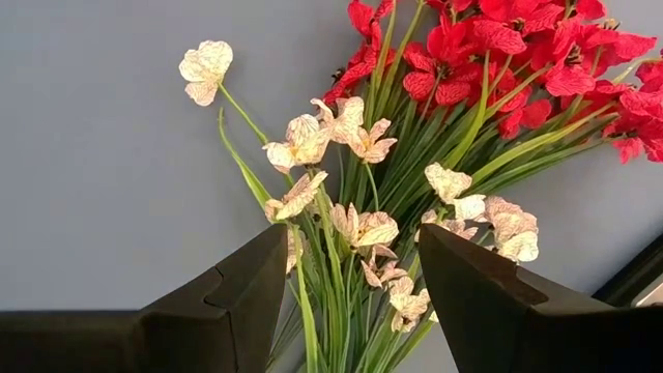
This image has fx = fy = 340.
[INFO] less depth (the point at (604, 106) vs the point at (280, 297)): the point at (280, 297)
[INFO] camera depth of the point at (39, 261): 20.2 cm
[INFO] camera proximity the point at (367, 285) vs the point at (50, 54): the point at (367, 285)
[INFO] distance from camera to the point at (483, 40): 14.8 cm
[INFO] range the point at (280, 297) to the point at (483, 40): 13.7 cm
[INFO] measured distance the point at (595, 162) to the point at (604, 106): 4.9 cm
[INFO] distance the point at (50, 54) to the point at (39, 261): 12.3 cm
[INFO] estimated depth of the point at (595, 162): 19.9 cm
